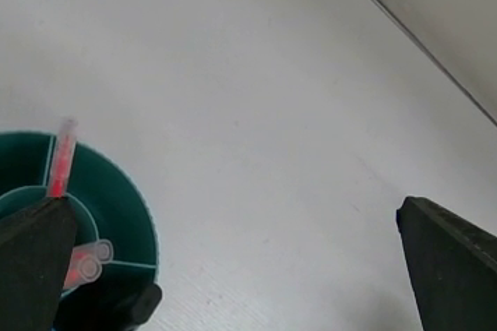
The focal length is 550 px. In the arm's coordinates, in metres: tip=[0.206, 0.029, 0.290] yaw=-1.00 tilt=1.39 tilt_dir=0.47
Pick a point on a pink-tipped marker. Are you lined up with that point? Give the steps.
Pink-tipped marker: at (60, 169)
Where the gripper would land, going straight down: (80, 323)
Offset right in the image: about -0.031 m
Offset up in the image: about 0.064 m
Image right, in the arm's axes = (cos(yaw), sin(yaw)) = (cos(-1.00), sin(-1.00)) = (0.540, -0.841)
Image up, in the arm's axes = (-sin(yaw), cos(yaw)) = (0.841, 0.540)
Move = offset right * image right + offset up * image up = -0.031 * (0.540, -0.841) + 0.064 * (0.841, 0.540) = (0.037, 0.061) m
Target = tip + move = (0.206, 0.029) + (0.037, 0.061) = (0.243, 0.090) m
Length of the move = sqrt(0.037^2 + 0.061^2) = 0.071 m
Lined up (within 0.02 m)? 0.071 >= 0.02, so no
